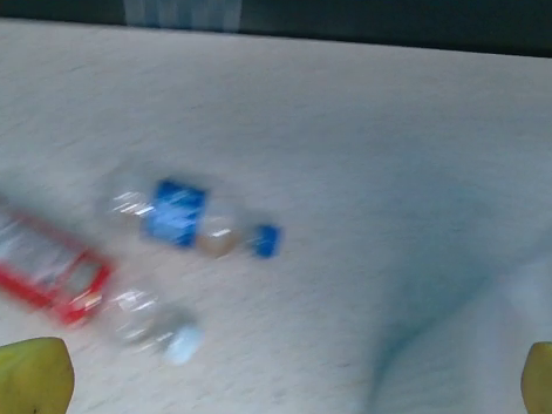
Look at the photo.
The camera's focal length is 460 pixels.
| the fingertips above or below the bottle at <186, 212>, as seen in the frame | Below |
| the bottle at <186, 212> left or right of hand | Left |
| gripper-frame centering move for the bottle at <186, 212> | Left 9.1 centimeters, then down 11.0 centimeters |
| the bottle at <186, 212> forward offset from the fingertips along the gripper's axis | 26.2 centimeters |
